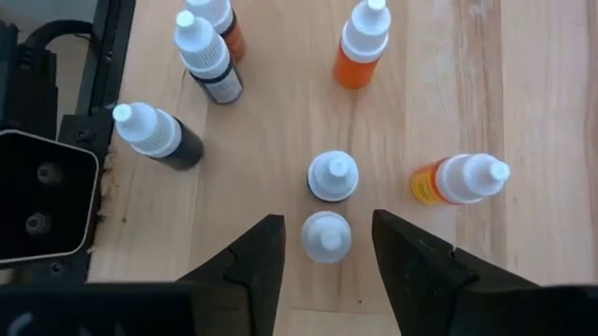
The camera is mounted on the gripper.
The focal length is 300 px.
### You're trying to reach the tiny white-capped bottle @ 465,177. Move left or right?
right

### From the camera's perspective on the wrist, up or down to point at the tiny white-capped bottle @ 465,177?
up

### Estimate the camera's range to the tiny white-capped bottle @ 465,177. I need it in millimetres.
97

